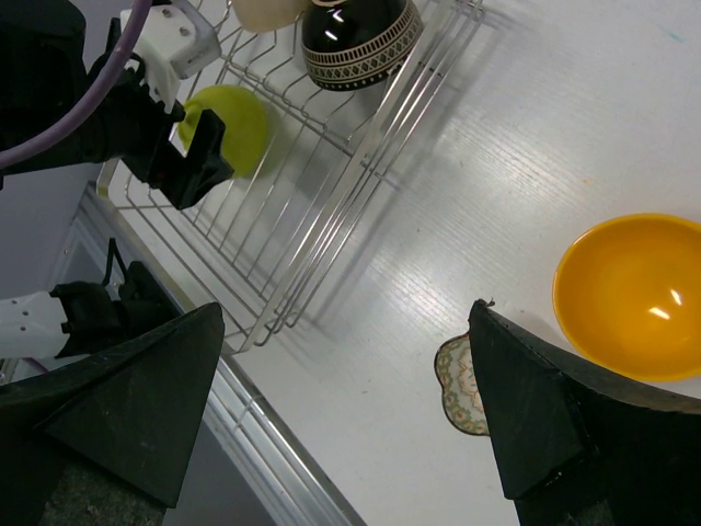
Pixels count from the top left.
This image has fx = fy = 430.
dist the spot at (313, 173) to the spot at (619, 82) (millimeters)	304
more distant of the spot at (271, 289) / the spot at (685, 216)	spot at (271, 289)
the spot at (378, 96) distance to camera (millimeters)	450
